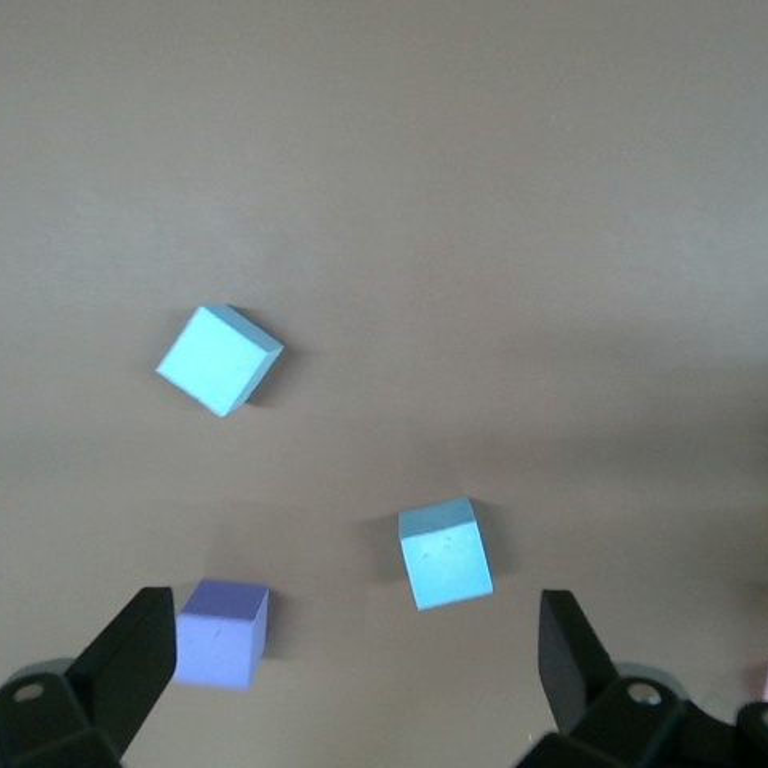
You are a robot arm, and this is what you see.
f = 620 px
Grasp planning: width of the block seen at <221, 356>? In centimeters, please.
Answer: Around 6.5 centimeters, I'd say.
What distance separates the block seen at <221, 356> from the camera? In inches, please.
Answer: Its depth is about 17.8 inches.
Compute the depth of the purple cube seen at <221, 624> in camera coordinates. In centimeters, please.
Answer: Maybe 48.7 centimeters.
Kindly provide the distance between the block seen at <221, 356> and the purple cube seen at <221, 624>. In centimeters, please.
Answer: Around 21.3 centimeters, point to point.
